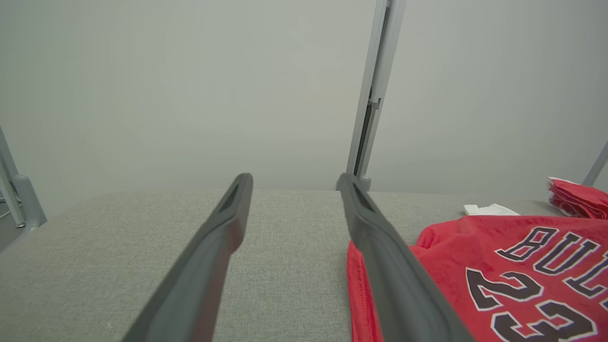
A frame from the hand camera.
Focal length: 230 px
<question>Where along the depth axis is the spot at pixel (422, 202), counting from the camera? A rough figure will do.</question>
<answer>44 cm</answer>
<question>Where along the depth axis is the spot at pixel (452, 292), counting from the camera? A rough figure will do.</question>
<answer>22 cm</answer>
<question>Where along the depth axis is the spot at pixel (107, 82), counting from the camera? A rough figure will do.</question>
<answer>59 cm</answer>
<question>Where along the depth axis is the spot at pixel (349, 149), counting from the camera? A rough figure will do.</question>
<answer>75 cm</answer>
<question>Where along the depth axis is the spot at pixel (288, 203), counting from the camera? A rough figure will do.</question>
<answer>40 cm</answer>
